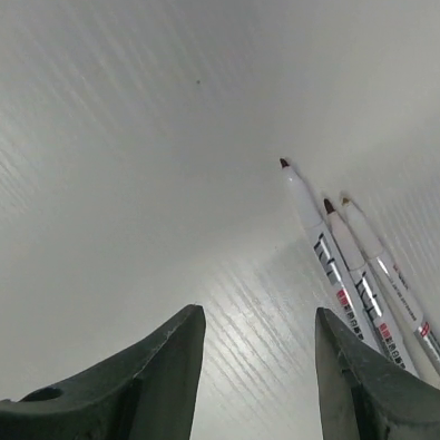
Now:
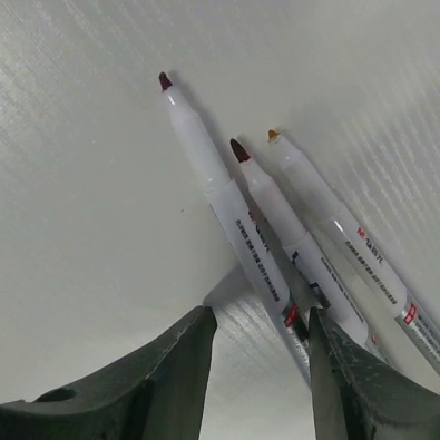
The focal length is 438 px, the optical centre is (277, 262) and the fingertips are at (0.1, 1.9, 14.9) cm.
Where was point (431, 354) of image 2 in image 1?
[438, 362]
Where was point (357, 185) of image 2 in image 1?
[393, 237]
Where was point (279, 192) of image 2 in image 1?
[350, 235]
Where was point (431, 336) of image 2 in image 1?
[438, 348]
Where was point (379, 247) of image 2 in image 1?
[406, 280]
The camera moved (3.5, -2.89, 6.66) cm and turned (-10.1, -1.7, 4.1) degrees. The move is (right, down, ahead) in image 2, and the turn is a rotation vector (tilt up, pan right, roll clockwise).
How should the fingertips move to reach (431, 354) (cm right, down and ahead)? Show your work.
Match in image 1: (438, 362)
Lens distortion: small
Without the rotation = (438, 362) rotated by (10.1, 1.7, -4.1) degrees = (453, 272)
Shift in y = 272 - 354 = -82 px
Pixels from centre = 272 - 262 = 10 px
Depth = (focal length * move down - pixels from centre * move ahead) / shift = (438 * (-2.89) - 10 * 6.66) / (-82) = (-1265.82 - 66.6) / (-82) = -1332.42 / (-82) = 16.2 cm
Right of the camera = (x - centre x) * depth / focal length = (431 - 277) * 16.2 / 438 = 5.7 cm
Down from the camera = (y - centre y) * depth / focal length = (354 - 262) * 16.2 / 438 = 3.4 cm
From the fingertips = (right, down, depth) - fingertips = (5.7, 3.4, 16.2) - (0.1, 1.9, 14.9) = (5.6, 1.5, 1.3) cm
Between the fingers? no
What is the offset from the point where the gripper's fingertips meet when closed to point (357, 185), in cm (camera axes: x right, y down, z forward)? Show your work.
Match in image 1: (393, 237)
Lens distortion: small
Without the rotation = (393, 237) rotated by (10.1, 1.7, -4.1) degrees = (406, 148)
Shift in x = 406 - 357 = 49 px
Pixels from centre = 406 - 277 = 129 px
Depth = (focal length * move right - pixels from centre * move ahead) / shift = (438 * 3.5 - 129 * 6.66) / 49 = (1533 - 859.14) / 49 = 673.86 / 49 = 13.8 cm
Right of the camera = (x - centre x) * depth / focal length = (357 - 277) * 13.8 / 438 = 2.5 cm
Down from the camera = (y - centre y) * depth / focal length = (185 - 262) * 13.8 / 438 = -2.4 cm
From the fingertips = (right, down, depth) - fingertips = (2.5, -2.4, 13.8) - (0.1, 1.9, 14.9) = (2.4, -4.3, -1.1) cm
Between the fingers? no
